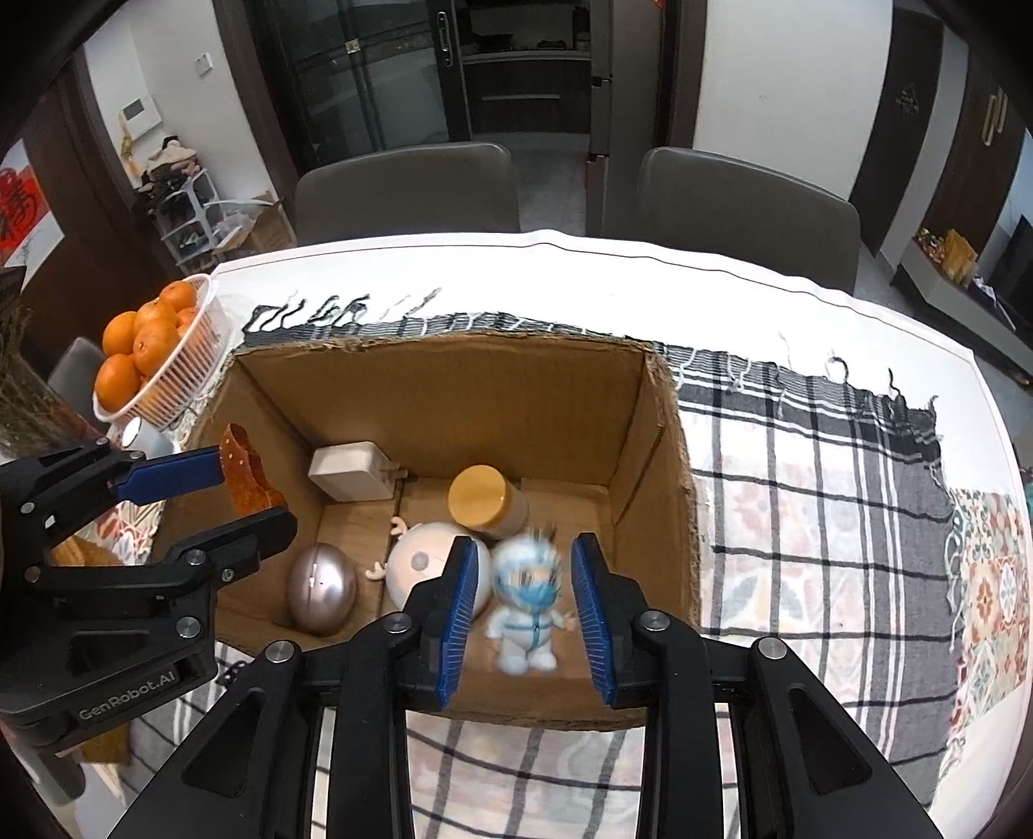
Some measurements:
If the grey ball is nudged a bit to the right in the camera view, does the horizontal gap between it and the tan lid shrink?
yes
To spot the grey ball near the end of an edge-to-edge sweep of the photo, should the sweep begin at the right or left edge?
right
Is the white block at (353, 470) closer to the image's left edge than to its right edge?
yes
